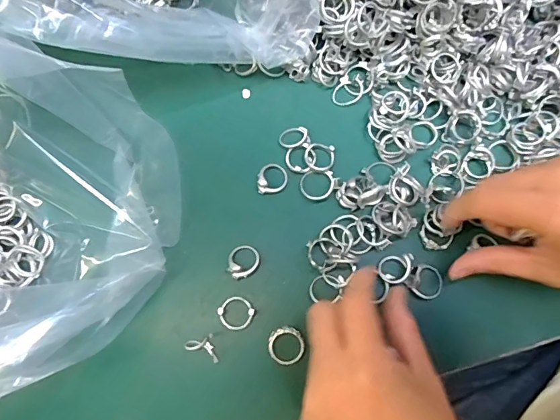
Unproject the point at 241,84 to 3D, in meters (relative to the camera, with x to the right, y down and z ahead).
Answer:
(-0.028, -0.091, 0.318)

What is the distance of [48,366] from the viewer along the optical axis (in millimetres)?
246

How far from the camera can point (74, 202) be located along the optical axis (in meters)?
0.261

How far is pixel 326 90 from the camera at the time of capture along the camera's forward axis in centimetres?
31.7

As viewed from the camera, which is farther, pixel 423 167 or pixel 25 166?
pixel 423 167

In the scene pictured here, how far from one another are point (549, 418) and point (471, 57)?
0.274m

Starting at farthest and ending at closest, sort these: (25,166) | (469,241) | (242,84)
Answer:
(242,84) > (469,241) > (25,166)

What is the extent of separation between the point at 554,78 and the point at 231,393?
0.297 metres

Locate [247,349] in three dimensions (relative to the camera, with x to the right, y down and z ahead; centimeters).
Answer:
(-2.1, 8.9, 27.9)

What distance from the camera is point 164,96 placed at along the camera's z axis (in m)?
0.309

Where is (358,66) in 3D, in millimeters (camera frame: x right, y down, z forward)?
(56, -104, 318)

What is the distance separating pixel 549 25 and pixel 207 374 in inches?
13.20

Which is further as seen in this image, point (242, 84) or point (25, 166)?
point (242, 84)

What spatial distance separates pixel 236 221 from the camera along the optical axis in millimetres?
299

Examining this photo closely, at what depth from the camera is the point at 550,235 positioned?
0.702 ft

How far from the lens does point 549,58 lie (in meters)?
0.312

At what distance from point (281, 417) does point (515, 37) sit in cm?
28.9

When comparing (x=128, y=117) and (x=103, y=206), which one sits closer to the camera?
(x=103, y=206)

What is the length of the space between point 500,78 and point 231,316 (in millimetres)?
241

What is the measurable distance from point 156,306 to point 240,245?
0.065 meters

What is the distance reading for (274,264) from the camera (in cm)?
29.1

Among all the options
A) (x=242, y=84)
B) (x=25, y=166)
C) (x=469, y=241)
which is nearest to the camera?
(x=25, y=166)

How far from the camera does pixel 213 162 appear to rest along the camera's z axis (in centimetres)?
30.8
